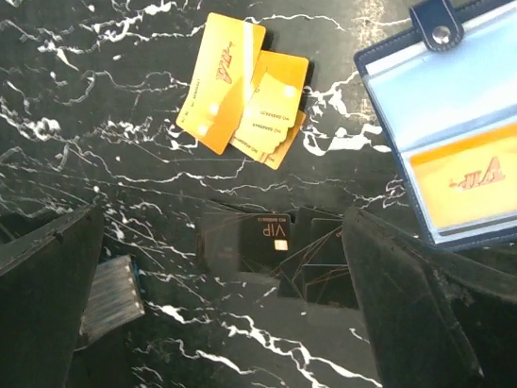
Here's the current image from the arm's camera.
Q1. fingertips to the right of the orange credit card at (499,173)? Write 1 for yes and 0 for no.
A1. 0

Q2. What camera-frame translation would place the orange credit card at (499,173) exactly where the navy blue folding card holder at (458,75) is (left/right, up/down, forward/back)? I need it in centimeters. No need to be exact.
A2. left: 3, then up: 6, then back: 1

